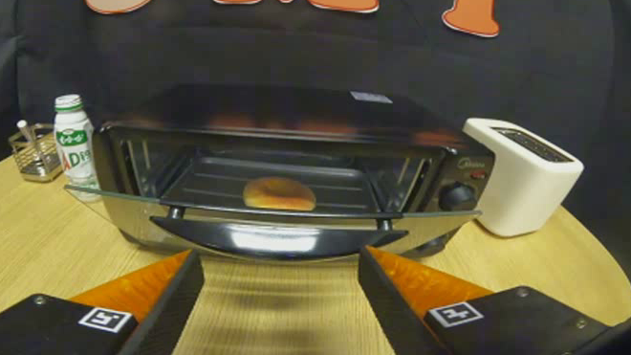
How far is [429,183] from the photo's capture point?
0.289 meters

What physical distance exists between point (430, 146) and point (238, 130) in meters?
0.174

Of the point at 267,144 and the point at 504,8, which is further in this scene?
the point at 504,8

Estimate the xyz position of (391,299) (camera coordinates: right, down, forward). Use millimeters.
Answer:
(31, 57, 115)

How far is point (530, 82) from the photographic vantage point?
702 mm

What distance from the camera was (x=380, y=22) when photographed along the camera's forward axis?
62.1 cm

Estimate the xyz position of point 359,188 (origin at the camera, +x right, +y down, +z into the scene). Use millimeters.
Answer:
(60, 19, 430)

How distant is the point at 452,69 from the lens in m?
0.689

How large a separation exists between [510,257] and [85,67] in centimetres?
106.2

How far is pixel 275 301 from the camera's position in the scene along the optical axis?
0.993 feet

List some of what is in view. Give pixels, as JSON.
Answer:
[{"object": "bun", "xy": [279, 193]}]

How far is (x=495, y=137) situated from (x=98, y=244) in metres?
0.596

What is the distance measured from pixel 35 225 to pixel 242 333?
0.350 m

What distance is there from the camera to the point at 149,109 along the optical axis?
284 mm

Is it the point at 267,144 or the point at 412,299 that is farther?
the point at 267,144

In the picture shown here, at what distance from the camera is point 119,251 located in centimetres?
32.6

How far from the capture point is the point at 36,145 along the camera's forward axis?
38.9 cm

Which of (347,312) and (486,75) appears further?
(486,75)
